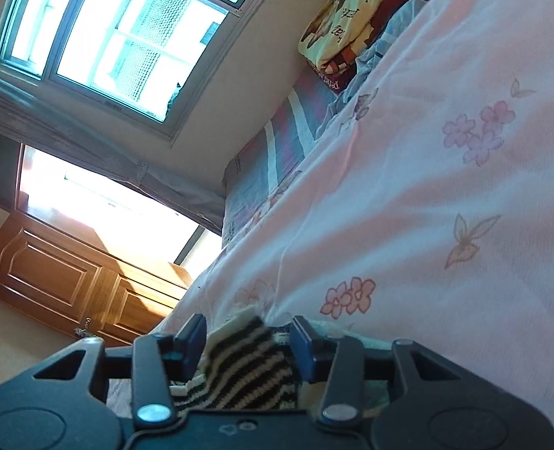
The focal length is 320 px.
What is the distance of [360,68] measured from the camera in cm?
72.2

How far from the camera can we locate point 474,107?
0.439 feet

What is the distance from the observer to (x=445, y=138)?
0.482 ft

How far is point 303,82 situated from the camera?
4.657ft

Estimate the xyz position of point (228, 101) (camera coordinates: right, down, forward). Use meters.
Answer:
(-0.250, -0.672, 1.603)

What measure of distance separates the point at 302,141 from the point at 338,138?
895mm

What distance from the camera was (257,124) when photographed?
5.590 feet

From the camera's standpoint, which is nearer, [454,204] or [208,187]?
[454,204]

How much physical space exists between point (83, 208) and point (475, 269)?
115.56 inches

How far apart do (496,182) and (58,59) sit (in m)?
2.118

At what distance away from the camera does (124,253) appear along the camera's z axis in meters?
2.427

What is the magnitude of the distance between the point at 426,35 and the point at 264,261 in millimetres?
222

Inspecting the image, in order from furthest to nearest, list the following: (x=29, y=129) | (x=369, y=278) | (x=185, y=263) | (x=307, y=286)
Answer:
(x=185, y=263) > (x=29, y=129) > (x=307, y=286) > (x=369, y=278)

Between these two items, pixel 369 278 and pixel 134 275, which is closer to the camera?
pixel 369 278

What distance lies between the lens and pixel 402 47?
0.205 m

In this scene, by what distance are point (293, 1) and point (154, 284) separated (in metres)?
2.234

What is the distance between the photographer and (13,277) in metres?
1.650

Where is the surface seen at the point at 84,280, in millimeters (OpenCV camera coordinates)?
(-1433, 398, 2022)

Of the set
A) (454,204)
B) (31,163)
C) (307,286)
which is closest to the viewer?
(454,204)

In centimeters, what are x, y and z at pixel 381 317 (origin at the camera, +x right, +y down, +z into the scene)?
(4.9, 4.2, 13.7)

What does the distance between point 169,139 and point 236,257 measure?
5.504 ft

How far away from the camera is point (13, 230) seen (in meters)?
1.824

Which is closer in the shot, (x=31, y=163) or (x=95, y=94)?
(x=95, y=94)
